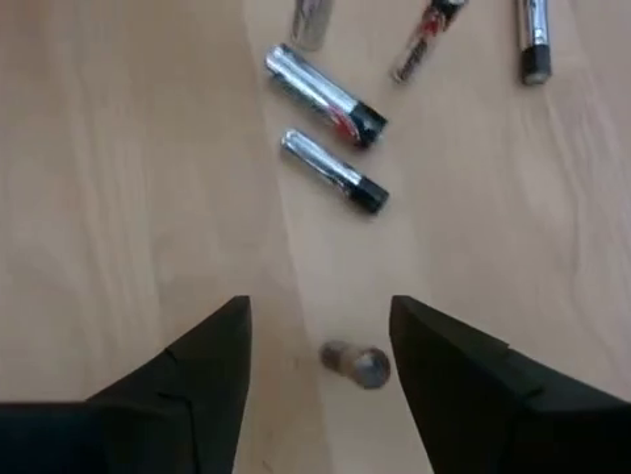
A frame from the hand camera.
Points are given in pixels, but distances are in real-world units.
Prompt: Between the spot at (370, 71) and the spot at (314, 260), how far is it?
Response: About 7.9 centimetres, straight-line.

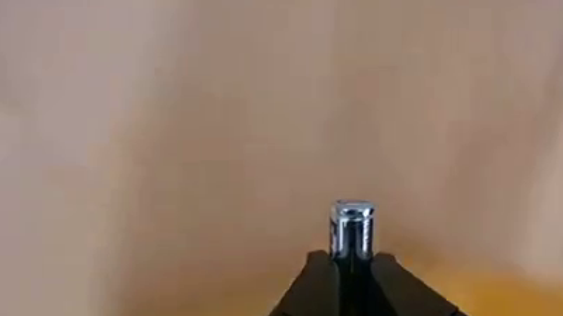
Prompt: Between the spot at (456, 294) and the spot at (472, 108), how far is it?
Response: About 9.5 centimetres, straight-line.

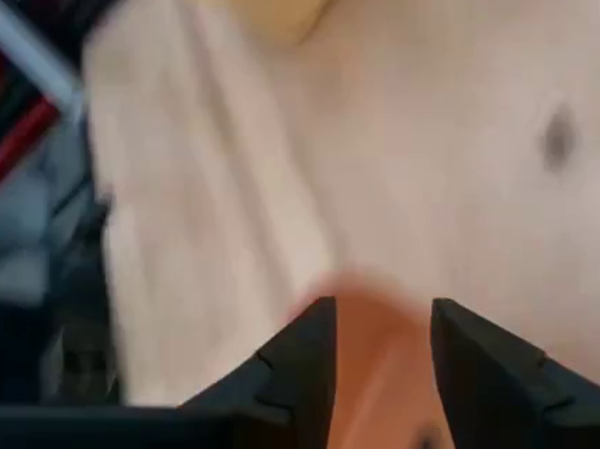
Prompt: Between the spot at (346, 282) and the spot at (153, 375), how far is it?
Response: About 19.4 centimetres, straight-line.

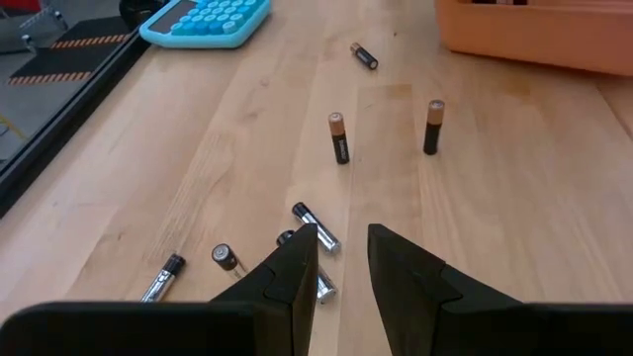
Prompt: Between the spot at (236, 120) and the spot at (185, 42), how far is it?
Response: About 17.2 centimetres, straight-line.

